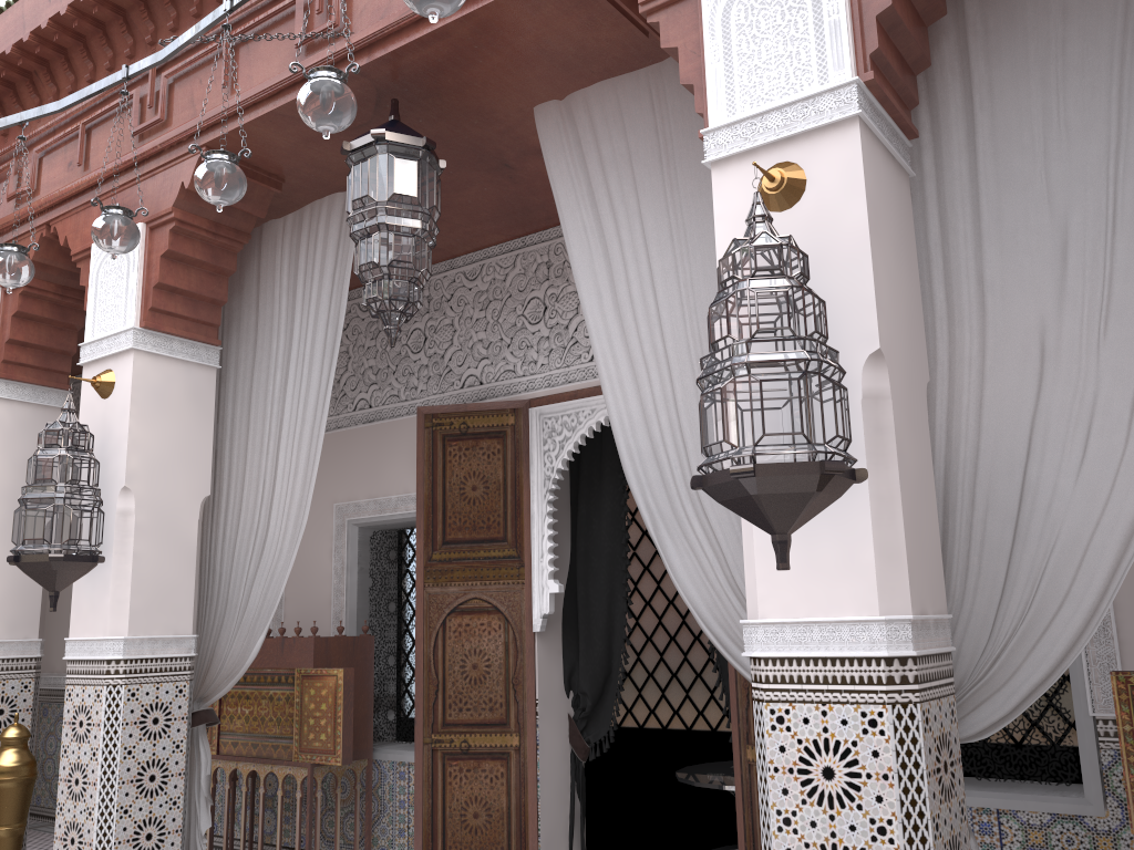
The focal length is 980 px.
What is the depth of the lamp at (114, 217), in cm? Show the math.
Edges: (126, 65), (132, 250)
True size ≈ 33.0 cm
Apparent size = √((132 - 126)² + (250 - 65)²) = 185 px
Depth = focal length × true size / apparent size = 980 × 33.0 / 185 = 174.8 cm
